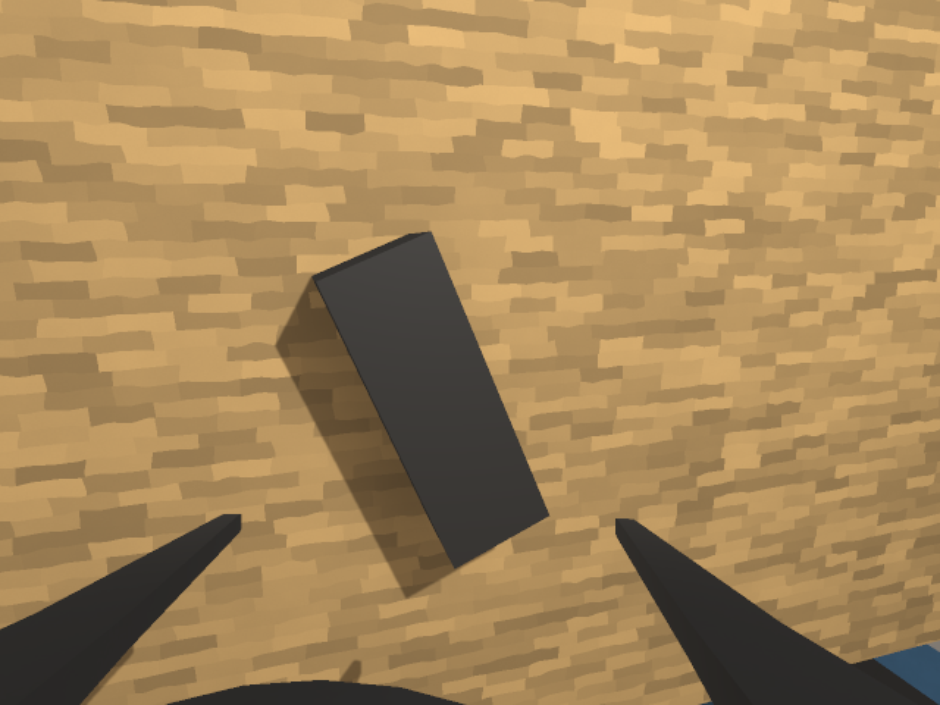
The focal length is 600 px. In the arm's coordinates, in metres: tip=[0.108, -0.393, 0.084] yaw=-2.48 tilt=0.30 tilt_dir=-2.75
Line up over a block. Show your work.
Block: at (434, 392)
Where the gripper would land: (359, 387)
Offset right in the picture ≈ 0.027 m
Offset up in the picture ≈ 0.008 m
Picture right, in the arm's axes = (cos(yaw), sin(yaw)) = (cos(-2.48), sin(-2.48)) = (-0.789, -0.614)
Picture up, in the arm's axes = (-sin(yaw), cos(yaw)) = (0.614, -0.789)
Move = offset right × picture right + offset up × picture up = 0.027 × (-0.789, -0.614) + 0.008 × (0.614, -0.789) = (-0.016, -0.023) m
New position = tip + move = (0.108, -0.393) + (-0.016, -0.023) = (0.092, -0.416) m
Length of the move = √((-0.016)² + (-0.023)²) = 0.028 m
Lined up before moving (within 0.02 m)? 0.028 ≥ 0.02, so no
